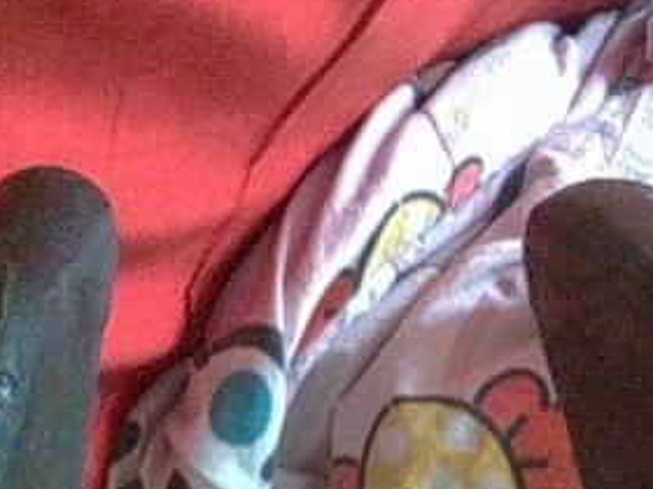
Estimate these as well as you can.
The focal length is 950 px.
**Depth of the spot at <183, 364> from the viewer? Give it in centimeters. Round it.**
41

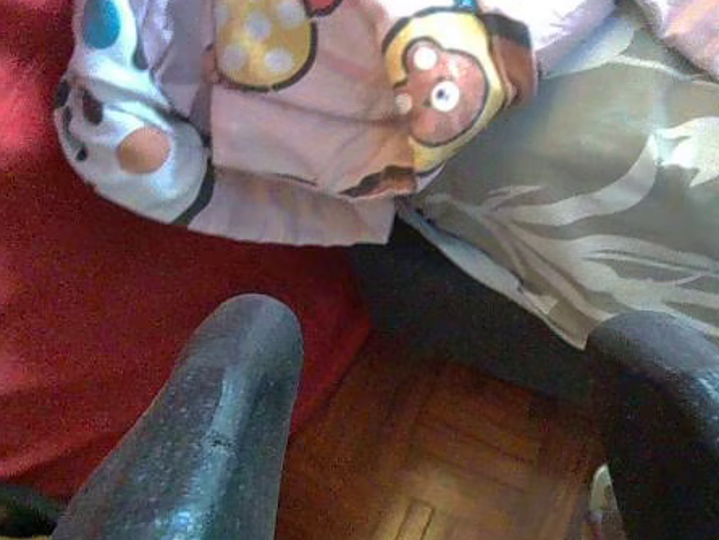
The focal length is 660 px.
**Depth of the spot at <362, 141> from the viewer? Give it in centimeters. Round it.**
36

